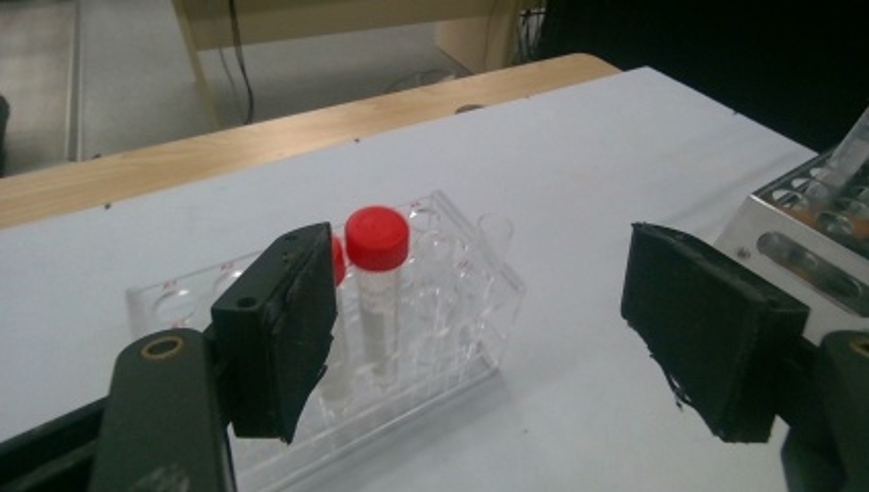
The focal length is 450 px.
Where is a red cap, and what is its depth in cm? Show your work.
Position in the image: (376, 230)
Edges: (347, 237), (408, 237)
Span in pixels = 408 − 347 = 61 px
Real span ≈ 1.9 cm
Distance = focal length × real span / span in pixels = 450 × 1.9 / 61 = 14.0 cm
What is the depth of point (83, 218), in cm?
31.5
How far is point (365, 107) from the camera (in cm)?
48.5
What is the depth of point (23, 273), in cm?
27.8
